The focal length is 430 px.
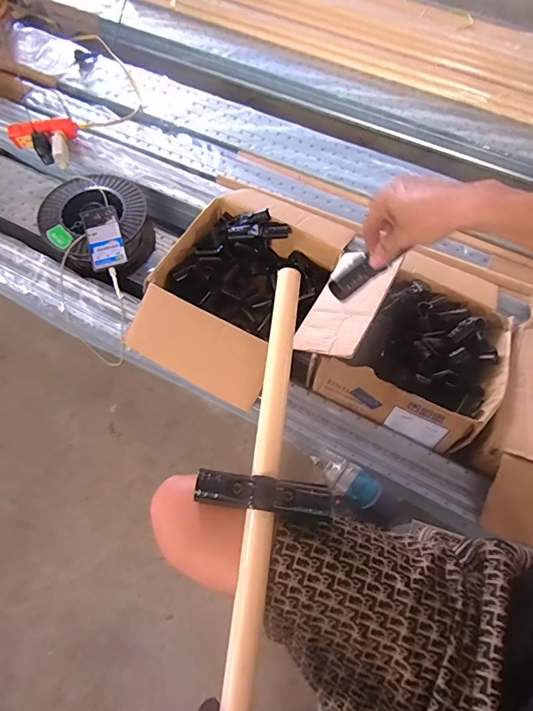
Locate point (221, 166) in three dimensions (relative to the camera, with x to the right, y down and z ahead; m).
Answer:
(-0.125, -0.520, 1.192)

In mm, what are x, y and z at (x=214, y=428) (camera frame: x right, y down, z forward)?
(-115, 162, 955)

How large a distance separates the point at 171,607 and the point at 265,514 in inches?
22.58

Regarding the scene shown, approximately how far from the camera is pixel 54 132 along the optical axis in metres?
1.069

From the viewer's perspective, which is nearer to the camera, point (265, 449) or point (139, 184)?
point (265, 449)

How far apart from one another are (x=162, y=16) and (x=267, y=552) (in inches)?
69.11

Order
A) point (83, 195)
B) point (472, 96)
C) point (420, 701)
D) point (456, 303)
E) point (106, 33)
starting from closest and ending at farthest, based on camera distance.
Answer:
point (420, 701)
point (456, 303)
point (83, 195)
point (472, 96)
point (106, 33)

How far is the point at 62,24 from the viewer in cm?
149.8

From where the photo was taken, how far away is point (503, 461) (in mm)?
731

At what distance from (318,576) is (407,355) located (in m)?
0.547

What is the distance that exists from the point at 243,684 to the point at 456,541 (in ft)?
1.028

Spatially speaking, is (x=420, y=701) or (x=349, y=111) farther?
(x=349, y=111)

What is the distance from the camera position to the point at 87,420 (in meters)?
0.920

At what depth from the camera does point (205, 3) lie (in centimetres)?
147.1

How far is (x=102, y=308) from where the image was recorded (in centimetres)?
91.4

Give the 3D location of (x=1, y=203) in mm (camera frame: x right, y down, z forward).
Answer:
(-675, -388, 1104)

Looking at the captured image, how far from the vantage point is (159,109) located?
50.74 inches

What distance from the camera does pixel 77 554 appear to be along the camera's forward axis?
32.45 inches

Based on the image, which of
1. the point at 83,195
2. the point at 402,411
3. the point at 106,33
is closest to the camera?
the point at 402,411

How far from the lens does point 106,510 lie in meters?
0.860

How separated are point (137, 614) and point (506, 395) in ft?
2.590

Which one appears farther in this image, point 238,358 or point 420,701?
point 238,358

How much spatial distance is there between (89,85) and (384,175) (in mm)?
939
